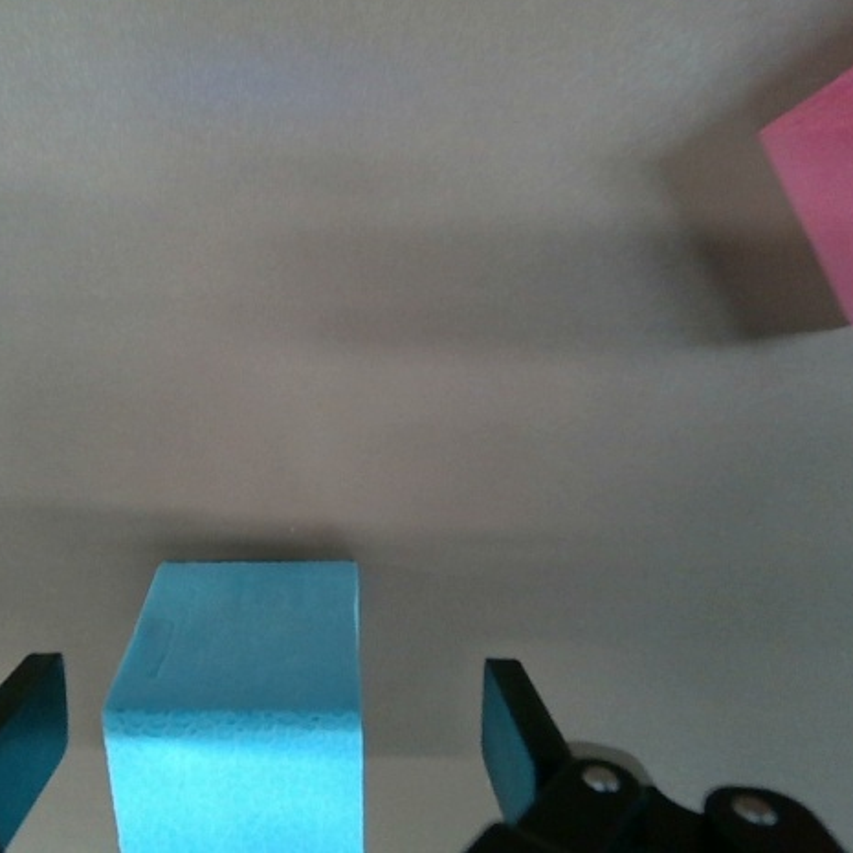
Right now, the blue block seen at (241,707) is 0.013 metres from the gripper tips.
